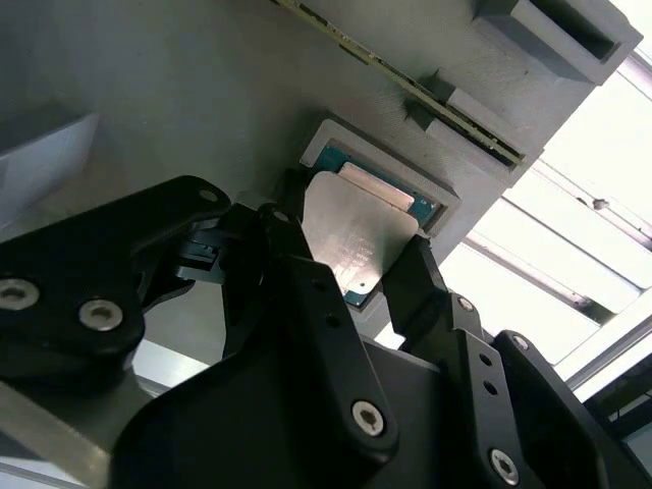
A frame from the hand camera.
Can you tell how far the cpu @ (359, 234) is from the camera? The depth of the cpu @ (359, 234) is 142 millimeters.
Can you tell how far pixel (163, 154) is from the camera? The depth of pixel (163, 154) is 145 millimeters.
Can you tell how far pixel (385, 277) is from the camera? The depth of pixel (385, 277) is 152 millimeters.
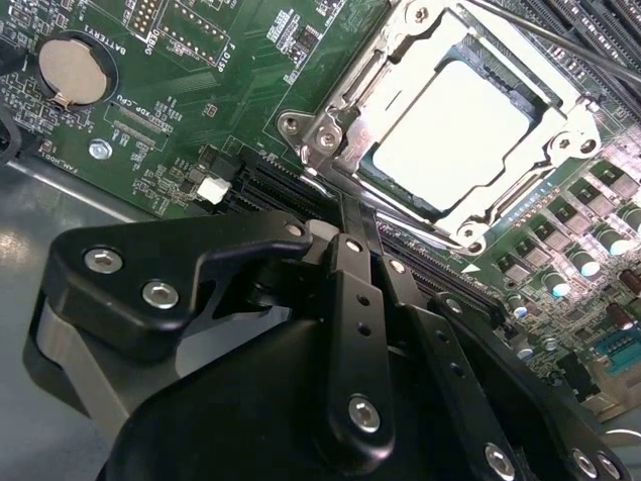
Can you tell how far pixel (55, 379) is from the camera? The depth of pixel (55, 379) is 77 millimeters.
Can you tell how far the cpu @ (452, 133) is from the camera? The depth of the cpu @ (452, 133) is 137 millimeters.
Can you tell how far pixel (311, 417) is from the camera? The depth of pixel (311, 417) is 65 millimeters.
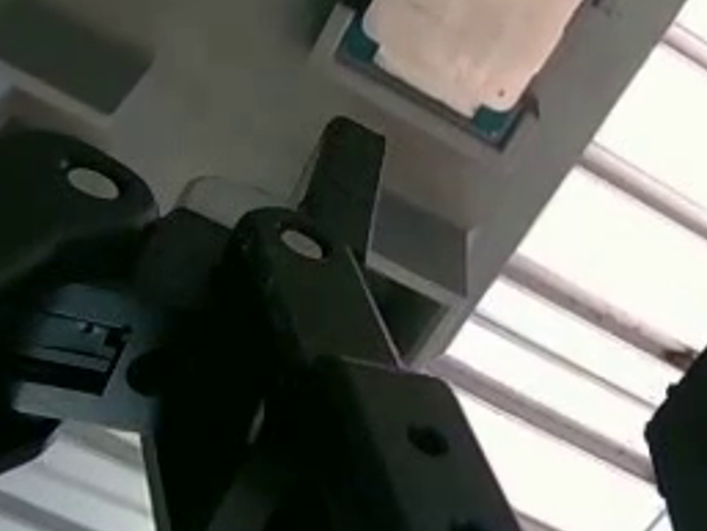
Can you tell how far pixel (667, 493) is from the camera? The depth of pixel (667, 493) is 138 millimeters.
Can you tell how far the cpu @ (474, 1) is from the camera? The depth of the cpu @ (474, 1) is 257 millimeters.
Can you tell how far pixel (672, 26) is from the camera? The depth of pixel (672, 26) is 277 millimeters.
